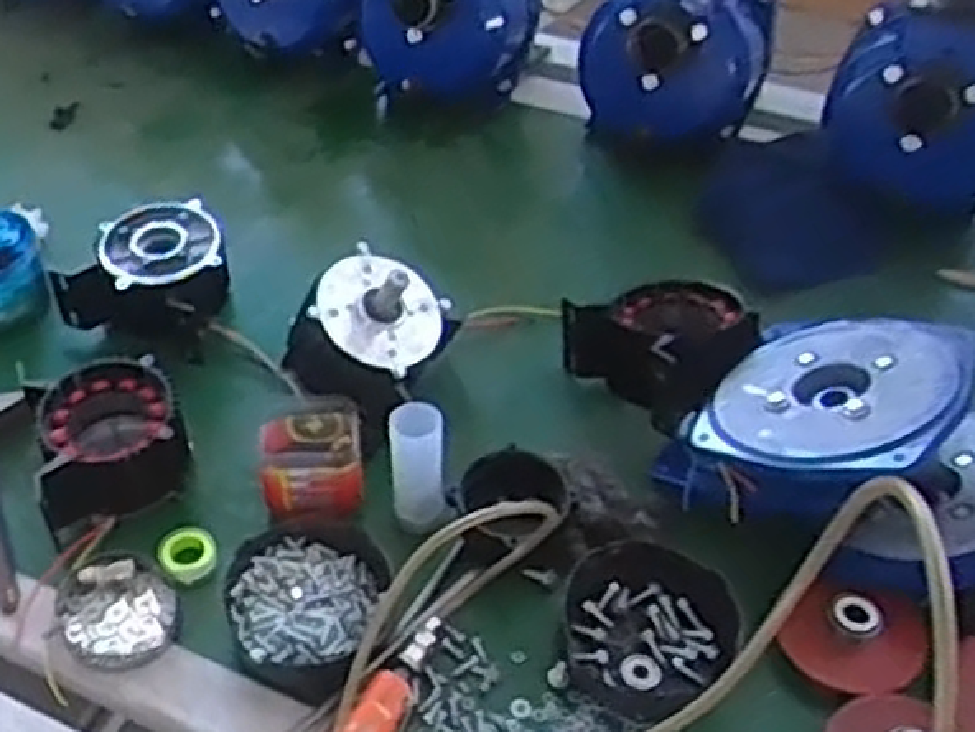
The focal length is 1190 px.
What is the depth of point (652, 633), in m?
0.971
